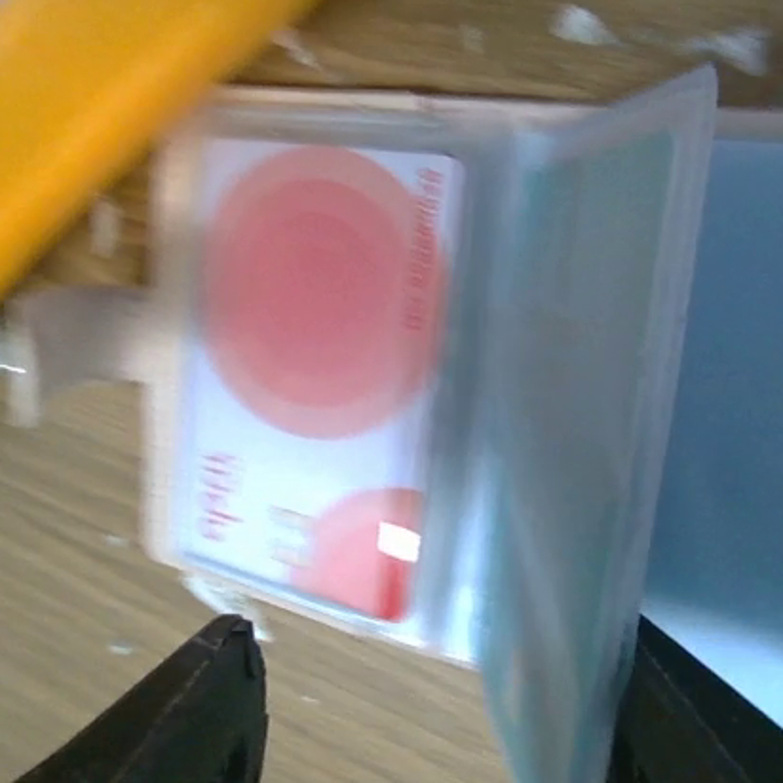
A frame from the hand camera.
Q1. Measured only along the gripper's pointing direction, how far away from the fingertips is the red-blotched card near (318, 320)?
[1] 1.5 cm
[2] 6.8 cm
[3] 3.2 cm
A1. [2] 6.8 cm

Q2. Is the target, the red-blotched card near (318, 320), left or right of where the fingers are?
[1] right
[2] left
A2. [2] left

